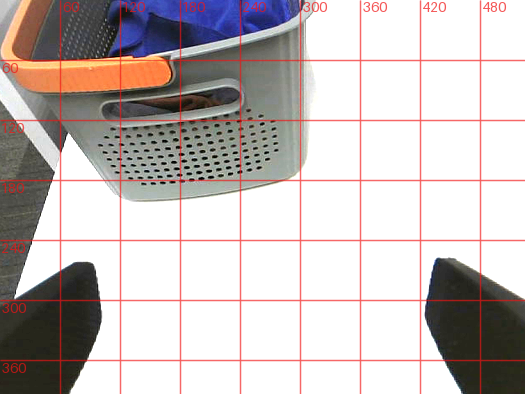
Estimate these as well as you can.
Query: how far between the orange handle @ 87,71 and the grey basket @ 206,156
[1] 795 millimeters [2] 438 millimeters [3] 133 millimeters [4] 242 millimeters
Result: [3]
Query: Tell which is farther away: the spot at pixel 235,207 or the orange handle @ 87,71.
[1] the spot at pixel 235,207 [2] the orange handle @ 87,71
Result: [1]
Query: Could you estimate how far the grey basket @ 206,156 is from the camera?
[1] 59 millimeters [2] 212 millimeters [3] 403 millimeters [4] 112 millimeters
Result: [3]
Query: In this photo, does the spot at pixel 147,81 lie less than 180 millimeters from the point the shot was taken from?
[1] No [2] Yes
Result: [1]
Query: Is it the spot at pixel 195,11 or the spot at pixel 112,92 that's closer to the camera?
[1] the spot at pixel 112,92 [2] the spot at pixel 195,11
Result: [1]
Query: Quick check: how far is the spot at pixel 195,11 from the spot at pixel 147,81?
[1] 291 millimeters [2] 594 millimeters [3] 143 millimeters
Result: [1]
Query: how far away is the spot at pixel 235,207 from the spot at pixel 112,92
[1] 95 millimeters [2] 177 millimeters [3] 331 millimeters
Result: [2]
